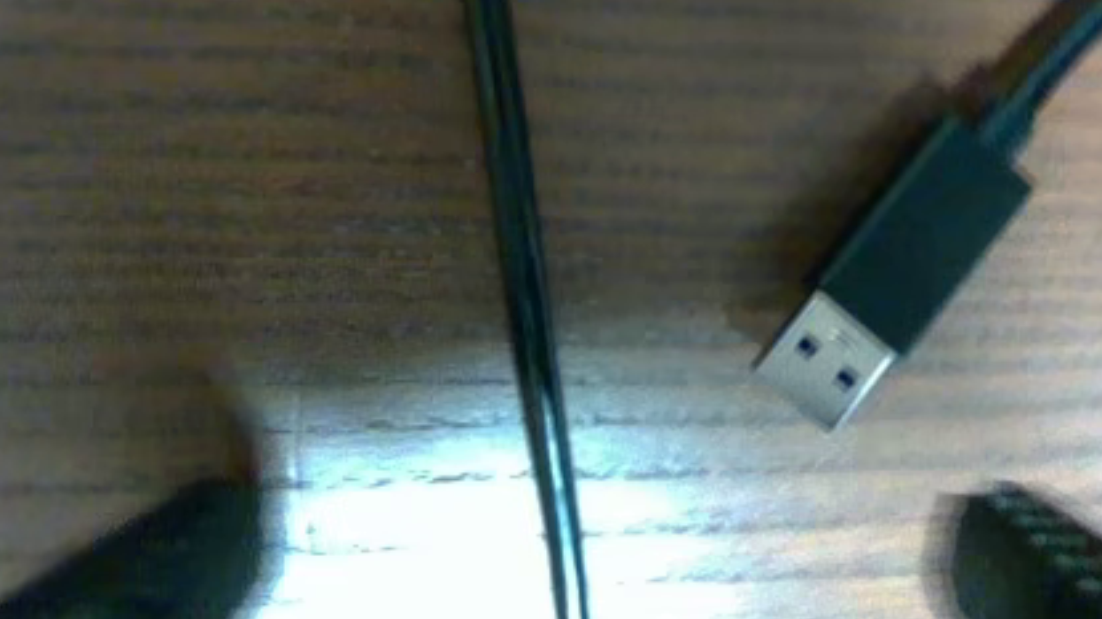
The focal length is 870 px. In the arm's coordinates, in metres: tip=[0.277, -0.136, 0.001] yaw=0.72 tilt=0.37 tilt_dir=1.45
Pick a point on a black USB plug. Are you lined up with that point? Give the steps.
Black USB plug: pixel (954, 197)
Where the gripper would land: (573, 478)
Offset right in the picture ≈ 0.044 m
Offset up in the picture ≈ 0.036 m
Picture right, in the arm's axes = (cos(yaw), sin(yaw)) = (cos(0.72), sin(0.72)) = (0.752, 0.659)
Picture up, in the arm's axes = (-sin(yaw), cos(yaw)) = (-0.659, 0.752)
Move = offset right × picture right + offset up × picture up = 0.044 × (0.752, 0.659) + 0.036 × (-0.659, 0.752) = (0.009, 0.056) m
New position = tip + move = (0.277, -0.136) + (0.009, 0.056) = (0.286, -0.080) m
Distance to move = √(0.009² + 0.056²) = 0.057 m
Lined up (within 0.02 m)? 0.057 ≥ 0.02, so no
